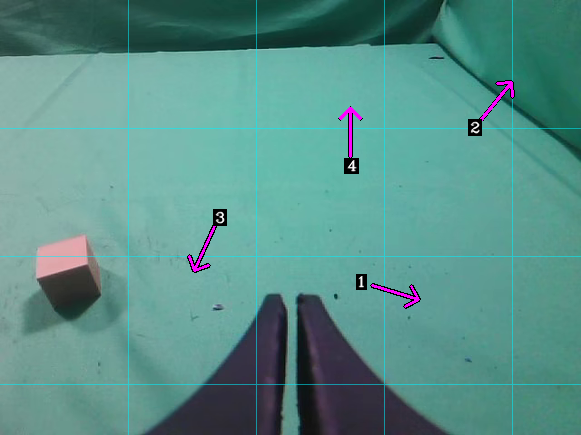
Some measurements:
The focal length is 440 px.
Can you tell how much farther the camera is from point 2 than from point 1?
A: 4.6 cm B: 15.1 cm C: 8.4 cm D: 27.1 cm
D
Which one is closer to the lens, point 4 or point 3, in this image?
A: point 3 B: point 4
A
